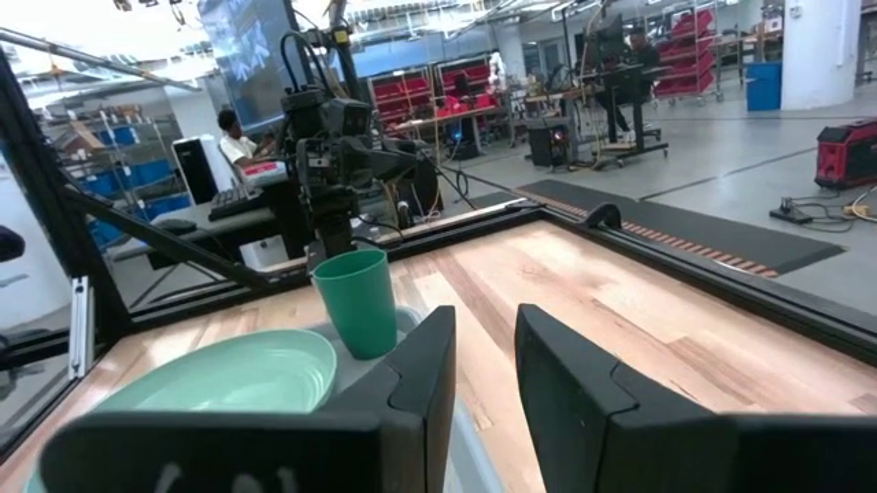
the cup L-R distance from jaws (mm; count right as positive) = -92
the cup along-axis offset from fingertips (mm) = 314
